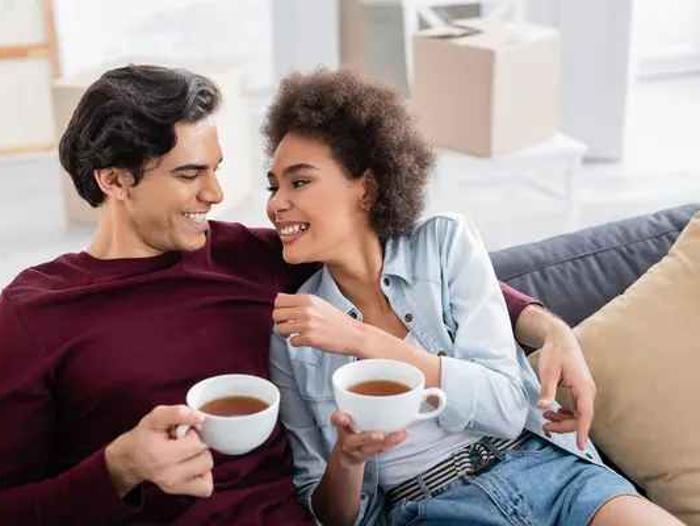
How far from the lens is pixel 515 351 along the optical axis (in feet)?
5.20

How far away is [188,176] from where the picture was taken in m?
1.51

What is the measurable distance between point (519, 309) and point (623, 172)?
3093mm

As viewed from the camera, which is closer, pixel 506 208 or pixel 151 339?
pixel 151 339

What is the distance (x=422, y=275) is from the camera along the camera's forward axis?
162 centimetres

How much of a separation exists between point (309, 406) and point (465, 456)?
25cm

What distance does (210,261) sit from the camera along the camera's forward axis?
62.0 inches

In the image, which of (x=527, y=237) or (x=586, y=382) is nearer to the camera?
(x=586, y=382)

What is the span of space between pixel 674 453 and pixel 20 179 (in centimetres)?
372

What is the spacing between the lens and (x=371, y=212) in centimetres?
165

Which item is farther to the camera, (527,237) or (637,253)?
(527,237)

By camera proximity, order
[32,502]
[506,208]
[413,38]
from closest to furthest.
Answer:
[32,502] → [413,38] → [506,208]

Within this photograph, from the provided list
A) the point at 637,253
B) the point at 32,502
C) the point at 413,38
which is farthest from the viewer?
the point at 413,38

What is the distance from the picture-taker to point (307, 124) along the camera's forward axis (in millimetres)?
1602

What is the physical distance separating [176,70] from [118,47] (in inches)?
161

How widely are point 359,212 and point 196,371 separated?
382mm

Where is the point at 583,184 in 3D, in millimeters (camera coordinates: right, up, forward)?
(1028, 344, 4460)

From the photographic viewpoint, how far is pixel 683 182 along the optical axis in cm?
440

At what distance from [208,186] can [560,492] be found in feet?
2.31

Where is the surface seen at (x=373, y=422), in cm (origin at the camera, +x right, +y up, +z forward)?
(3, -19, 119)

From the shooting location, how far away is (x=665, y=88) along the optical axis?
19.4 ft

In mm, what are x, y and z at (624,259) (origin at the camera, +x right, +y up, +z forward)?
(546, 7, 2017)

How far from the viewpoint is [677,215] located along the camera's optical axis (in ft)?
6.83
